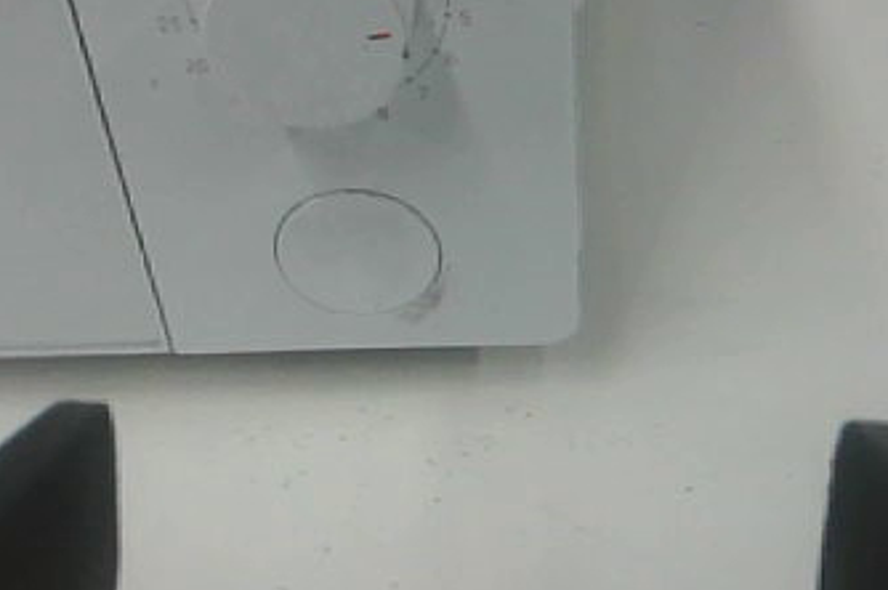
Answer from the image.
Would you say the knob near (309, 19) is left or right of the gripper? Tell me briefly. Left, as far as I can tell.
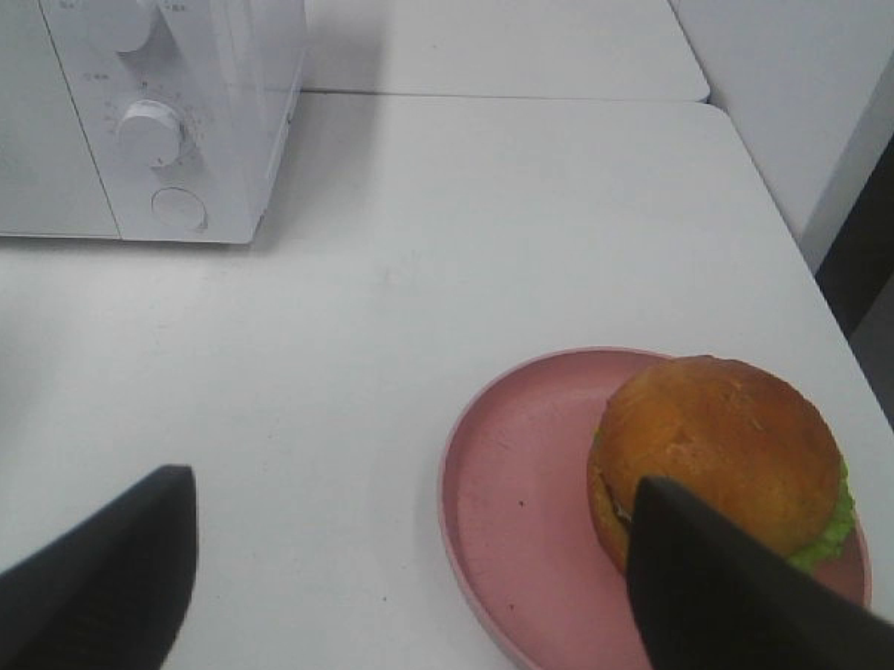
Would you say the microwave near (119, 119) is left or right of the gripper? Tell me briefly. Left, as far as I can tell.
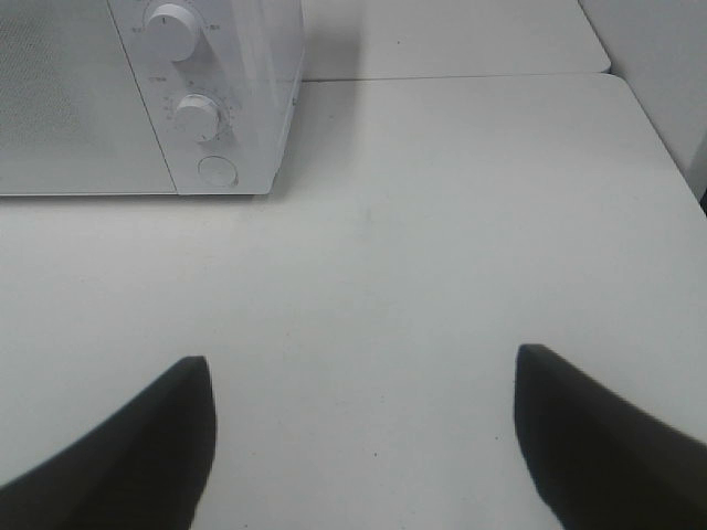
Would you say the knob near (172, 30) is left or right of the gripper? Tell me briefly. Left, as far as I can tell.
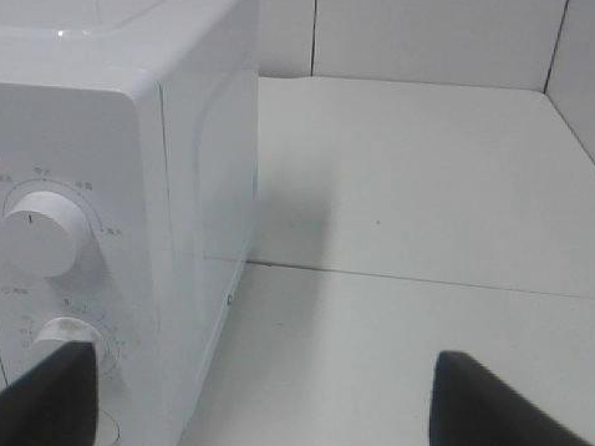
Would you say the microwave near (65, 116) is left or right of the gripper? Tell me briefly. Left, as far as I can tell.
